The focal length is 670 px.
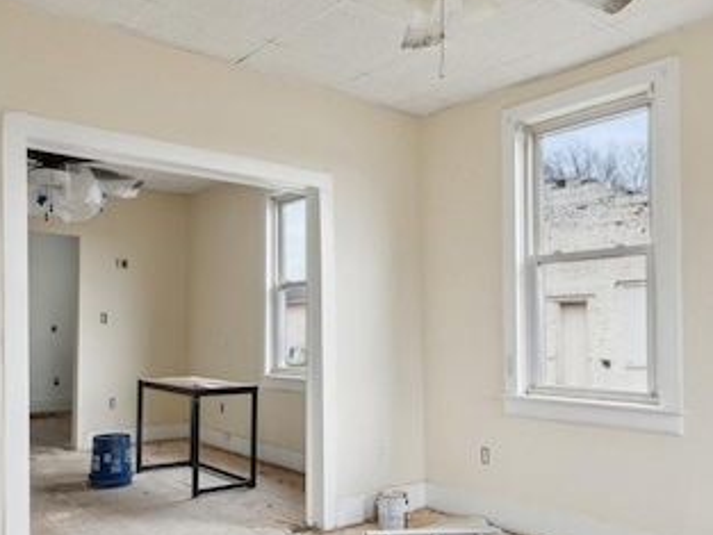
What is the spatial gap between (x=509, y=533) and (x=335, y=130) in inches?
104

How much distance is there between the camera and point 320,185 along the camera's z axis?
4.04m

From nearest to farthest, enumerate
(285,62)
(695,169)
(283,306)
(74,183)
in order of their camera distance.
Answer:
(695,169)
(285,62)
(74,183)
(283,306)

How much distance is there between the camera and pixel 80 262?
684 cm

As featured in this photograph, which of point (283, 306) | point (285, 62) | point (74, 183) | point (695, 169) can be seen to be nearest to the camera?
point (695, 169)

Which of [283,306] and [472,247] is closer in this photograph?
[472,247]

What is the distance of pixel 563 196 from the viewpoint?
3.82m

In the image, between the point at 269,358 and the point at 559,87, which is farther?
the point at 269,358

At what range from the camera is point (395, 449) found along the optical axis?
13.9ft

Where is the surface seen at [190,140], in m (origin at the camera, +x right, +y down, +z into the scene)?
(-0.86, -0.64, 3.56)

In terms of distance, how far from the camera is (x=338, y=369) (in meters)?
4.01

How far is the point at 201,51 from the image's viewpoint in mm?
3591

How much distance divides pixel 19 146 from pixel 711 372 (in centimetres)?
327

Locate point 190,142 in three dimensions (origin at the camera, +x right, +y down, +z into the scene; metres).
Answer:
(-0.86, -0.63, 3.56)

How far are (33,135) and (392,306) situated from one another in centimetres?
225

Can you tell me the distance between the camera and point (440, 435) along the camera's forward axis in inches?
169

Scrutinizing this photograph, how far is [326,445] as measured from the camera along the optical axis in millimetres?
3907

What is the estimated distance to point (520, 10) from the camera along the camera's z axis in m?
3.08

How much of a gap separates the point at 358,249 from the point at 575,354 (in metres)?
1.45

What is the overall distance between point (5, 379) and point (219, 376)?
3935mm

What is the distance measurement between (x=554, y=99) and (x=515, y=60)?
339 mm

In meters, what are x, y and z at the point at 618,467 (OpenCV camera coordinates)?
(1.35, 1.04, 3.31)

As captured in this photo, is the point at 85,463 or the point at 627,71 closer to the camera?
the point at 627,71
